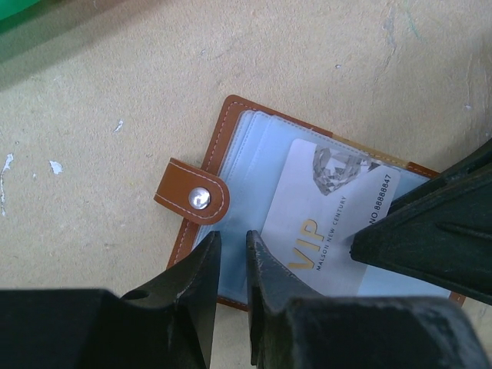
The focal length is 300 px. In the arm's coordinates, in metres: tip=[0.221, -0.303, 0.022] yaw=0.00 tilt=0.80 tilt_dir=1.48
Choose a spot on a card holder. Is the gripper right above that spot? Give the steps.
Card holder: pixel (254, 137)
Going straight down, the gripper lands at: (233, 236)
Offset right in the picture ≈ 0.010 m
Offset up in the picture ≈ 0.049 m
Picture right, in the arm's axes = (cos(yaw), sin(yaw)) = (cos(0.00), sin(0.00)) = (1.000, 0.000)
Picture up, in the arm's axes = (-sin(yaw), cos(yaw)) = (0.000, 1.000)
Move = offset right * picture right + offset up * picture up = 0.010 * (1.000, 0.000) + 0.049 * (0.000, 1.000) = (0.010, 0.049) m
Target = tip + move = (0.221, -0.303) + (0.010, 0.049) = (0.231, -0.254) m
Length of the move = sqrt(0.010^2 + 0.049^2) = 0.050 m
Lined up (within 0.02 m)? 0.050 >= 0.02, so no
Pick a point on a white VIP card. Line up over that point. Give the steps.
White VIP card: pixel (334, 192)
Going straight down, the gripper lands at: (233, 236)
Offset right in the picture ≈ 0.050 m
Offset up in the picture ≈ 0.022 m
Picture right, in the arm's axes = (cos(yaw), sin(yaw)) = (cos(0.00), sin(0.00)) = (1.000, 0.000)
Picture up, in the arm's axes = (-sin(yaw), cos(yaw)) = (0.000, 1.000)
Move = offset right * picture right + offset up * picture up = 0.050 * (1.000, 0.000) + 0.022 * (0.000, 1.000) = (0.050, 0.022) m
Target = tip + move = (0.221, -0.303) + (0.050, 0.022) = (0.271, -0.281) m
Length of the move = sqrt(0.050^2 + 0.022^2) = 0.055 m
Already lined up (within 0.02 m)? 0.055 >= 0.02, so no
